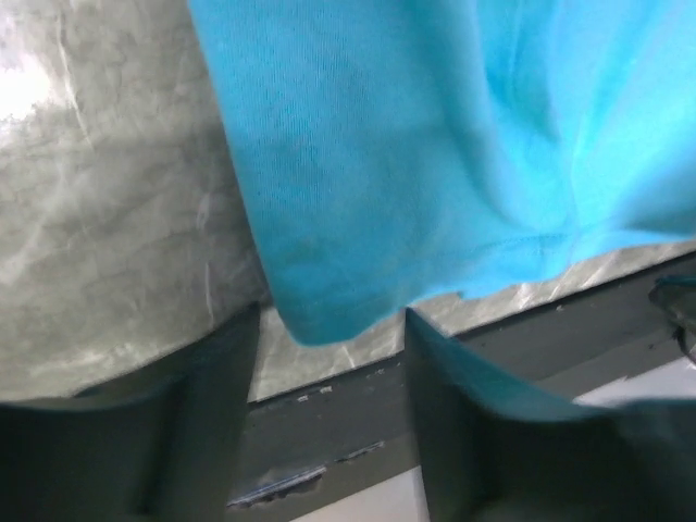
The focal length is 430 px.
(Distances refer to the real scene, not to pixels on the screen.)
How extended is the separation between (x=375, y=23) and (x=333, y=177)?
0.136 ft

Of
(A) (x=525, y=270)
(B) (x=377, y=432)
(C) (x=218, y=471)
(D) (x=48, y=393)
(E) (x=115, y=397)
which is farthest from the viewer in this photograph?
(B) (x=377, y=432)

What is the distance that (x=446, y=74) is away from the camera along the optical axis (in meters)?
0.117

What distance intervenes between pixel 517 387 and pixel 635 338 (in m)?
0.262

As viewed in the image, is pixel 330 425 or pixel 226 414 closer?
pixel 226 414

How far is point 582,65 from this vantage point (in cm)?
13.6

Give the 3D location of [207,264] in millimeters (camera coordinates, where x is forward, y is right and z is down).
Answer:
(132, -43, 0)

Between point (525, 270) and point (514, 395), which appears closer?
point (514, 395)

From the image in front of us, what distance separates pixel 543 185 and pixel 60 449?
15.2 cm

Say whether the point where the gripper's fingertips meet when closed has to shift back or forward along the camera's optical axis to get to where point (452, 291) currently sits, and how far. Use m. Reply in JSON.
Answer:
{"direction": "forward", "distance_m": 0.037}

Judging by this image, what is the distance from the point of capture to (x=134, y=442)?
0.208ft

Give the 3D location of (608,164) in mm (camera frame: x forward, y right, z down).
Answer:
(170, 106, -40)

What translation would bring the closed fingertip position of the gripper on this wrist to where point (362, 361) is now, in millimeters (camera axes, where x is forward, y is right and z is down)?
(44, 13, 27)

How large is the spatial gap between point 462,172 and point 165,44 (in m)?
0.092

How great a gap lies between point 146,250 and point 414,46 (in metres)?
0.093

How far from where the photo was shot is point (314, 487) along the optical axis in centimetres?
23.9

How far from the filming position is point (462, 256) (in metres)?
0.158

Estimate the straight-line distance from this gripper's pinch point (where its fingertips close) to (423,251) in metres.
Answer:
0.040

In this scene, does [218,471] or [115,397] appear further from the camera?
[218,471]

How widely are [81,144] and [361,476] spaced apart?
0.232m

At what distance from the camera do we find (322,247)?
136mm

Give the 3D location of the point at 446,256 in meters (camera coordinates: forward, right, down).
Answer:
(0.156, 0.036, -0.003)

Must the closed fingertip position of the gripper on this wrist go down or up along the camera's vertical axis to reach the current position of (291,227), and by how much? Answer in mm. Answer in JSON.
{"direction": "up", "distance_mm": 29}

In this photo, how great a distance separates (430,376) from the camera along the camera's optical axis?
9.7 centimetres

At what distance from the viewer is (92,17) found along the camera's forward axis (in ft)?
0.282

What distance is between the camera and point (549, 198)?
0.154m

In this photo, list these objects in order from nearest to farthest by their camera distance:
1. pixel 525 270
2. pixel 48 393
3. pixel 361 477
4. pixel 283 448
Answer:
pixel 48 393
pixel 525 270
pixel 283 448
pixel 361 477
